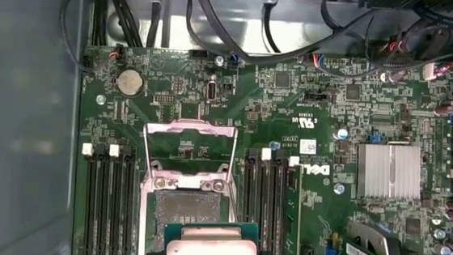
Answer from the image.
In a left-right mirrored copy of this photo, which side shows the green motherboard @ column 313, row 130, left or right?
left
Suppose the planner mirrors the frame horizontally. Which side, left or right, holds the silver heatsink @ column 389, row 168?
left
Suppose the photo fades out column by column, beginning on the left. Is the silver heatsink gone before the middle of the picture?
no
